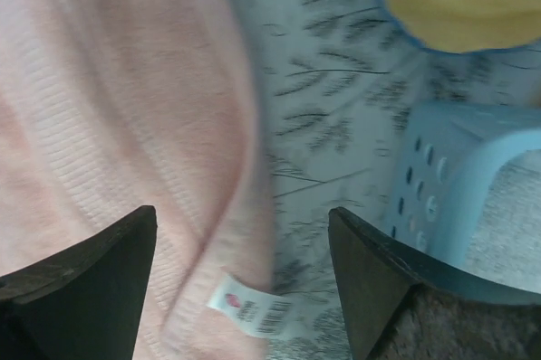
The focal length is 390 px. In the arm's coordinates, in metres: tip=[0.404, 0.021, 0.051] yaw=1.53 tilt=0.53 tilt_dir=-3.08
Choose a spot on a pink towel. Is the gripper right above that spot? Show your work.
Pink towel: pixel (57, 100)
Spot straight below the gripper: (248, 168)
Error right in the picture ≈ -0.093 m
Error up in the picture ≈ 0.033 m
Picture right, in the arm's axes = (cos(yaw), sin(yaw)) = (cos(1.53), sin(1.53)) = (0.041, 0.999)
Picture up, in the arm's axes = (-sin(yaw), cos(yaw)) = (-0.999, 0.041)
Move = error right · picture right + error up · picture up = -0.093 · (0.041, 0.999) + 0.033 · (-0.999, 0.041) = (-0.037, -0.092) m
Target = tip + move = (0.404, 0.021) + (-0.037, -0.092) = (0.367, -0.071) m
Length of the move = √((-0.037)² + (-0.092)²) = 0.099 m
Lined up (within 0.02 m)? 0.099 ≥ 0.02, so no
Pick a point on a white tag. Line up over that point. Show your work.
White tag: pixel (263, 312)
Spot straight below the gripper: (248, 168)
Error right in the picture ≈ 0.009 m
Error up in the picture ≈ -0.089 m
Picture right, in the arm's axes = (cos(yaw), sin(yaw)) = (cos(1.53), sin(1.53)) = (0.041, 0.999)
Picture up, in the arm's axes = (-sin(yaw), cos(yaw)) = (-0.999, 0.041)
Move = error right · picture right + error up · picture up = 0.009 · (0.041, 0.999) + (-0.089) · (-0.999, 0.041) = (0.089, 0.005) m
Target = tip + move = (0.404, 0.021) + (0.089, 0.005) = (0.493, 0.026) m
Length of the move = √(0.089² + 0.005²) = 0.089 m
Lined up already (within 0.02 m)? 0.089 ≥ 0.02, so no
